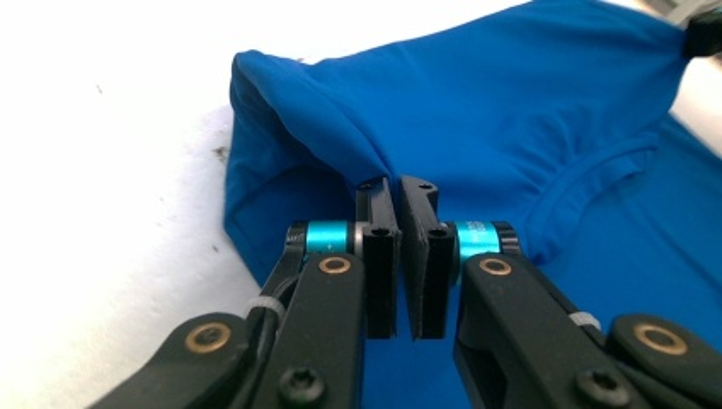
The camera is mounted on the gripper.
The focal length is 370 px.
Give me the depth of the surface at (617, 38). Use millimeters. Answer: About 253 millimeters.
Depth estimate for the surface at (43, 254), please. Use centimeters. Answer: About 12.0 centimeters.
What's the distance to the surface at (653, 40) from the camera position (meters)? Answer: About 0.256 meters.
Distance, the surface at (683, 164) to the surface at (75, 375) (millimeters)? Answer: About 363 millimeters.
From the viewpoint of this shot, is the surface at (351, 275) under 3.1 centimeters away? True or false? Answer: False.
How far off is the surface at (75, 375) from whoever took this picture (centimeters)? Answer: About 10.8 centimeters.
